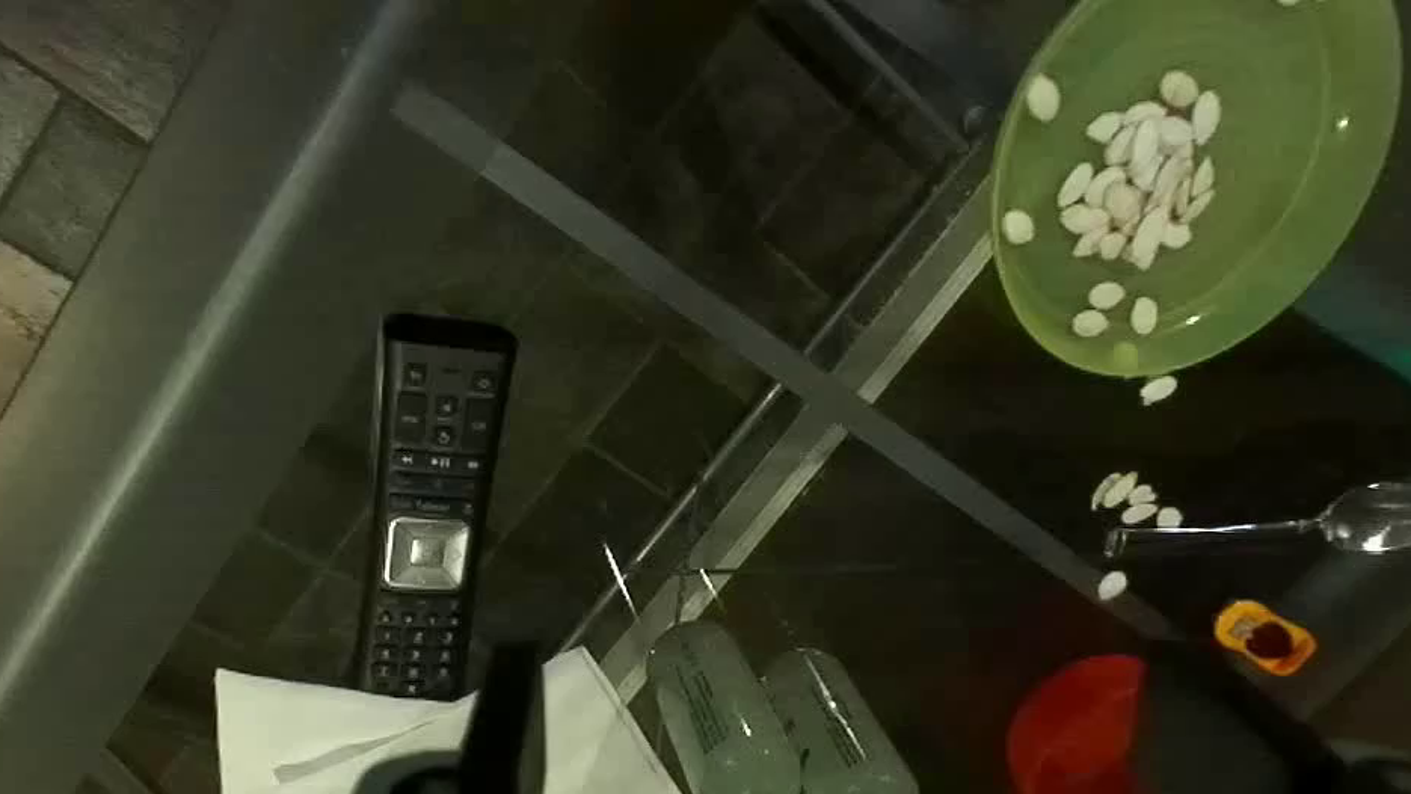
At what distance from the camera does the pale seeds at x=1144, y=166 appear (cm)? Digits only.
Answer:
47.0
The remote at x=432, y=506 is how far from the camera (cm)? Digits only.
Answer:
45.3
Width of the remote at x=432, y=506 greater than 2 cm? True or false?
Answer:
true
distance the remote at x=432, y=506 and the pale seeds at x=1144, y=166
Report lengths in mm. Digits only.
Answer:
333
